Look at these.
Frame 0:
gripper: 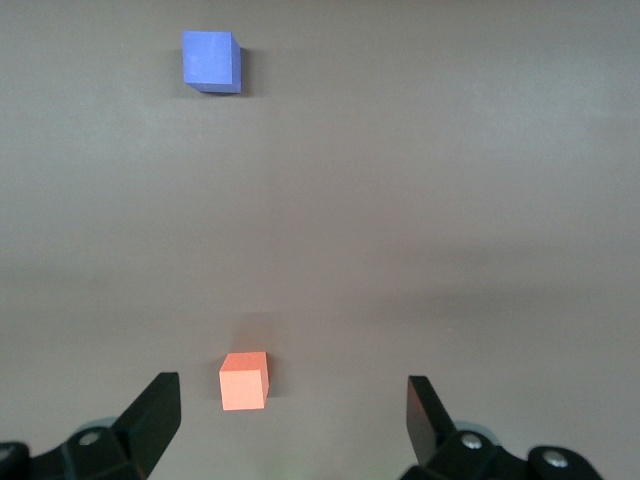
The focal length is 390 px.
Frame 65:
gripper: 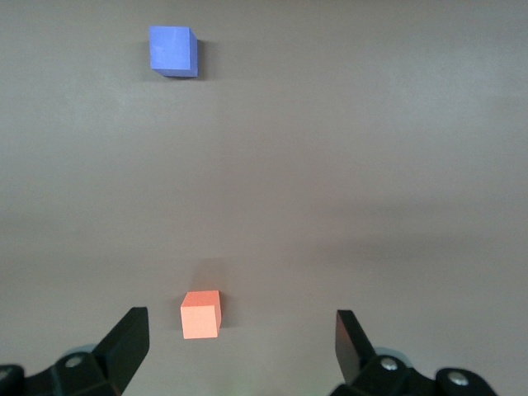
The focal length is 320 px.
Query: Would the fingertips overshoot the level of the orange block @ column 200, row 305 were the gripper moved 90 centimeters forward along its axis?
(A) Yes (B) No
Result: A
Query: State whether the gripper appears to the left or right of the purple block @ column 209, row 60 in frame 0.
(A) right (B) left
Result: A
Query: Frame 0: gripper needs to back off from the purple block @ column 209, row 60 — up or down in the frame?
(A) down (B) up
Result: A
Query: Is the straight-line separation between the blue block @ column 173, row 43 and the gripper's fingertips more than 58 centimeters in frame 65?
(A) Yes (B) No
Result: B
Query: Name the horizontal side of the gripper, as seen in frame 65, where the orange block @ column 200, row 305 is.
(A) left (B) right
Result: A
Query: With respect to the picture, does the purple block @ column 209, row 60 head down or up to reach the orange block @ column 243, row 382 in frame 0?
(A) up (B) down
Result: B
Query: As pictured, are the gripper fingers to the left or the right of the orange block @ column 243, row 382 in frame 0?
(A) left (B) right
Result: B
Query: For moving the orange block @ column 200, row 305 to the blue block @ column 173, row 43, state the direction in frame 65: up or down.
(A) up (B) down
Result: A
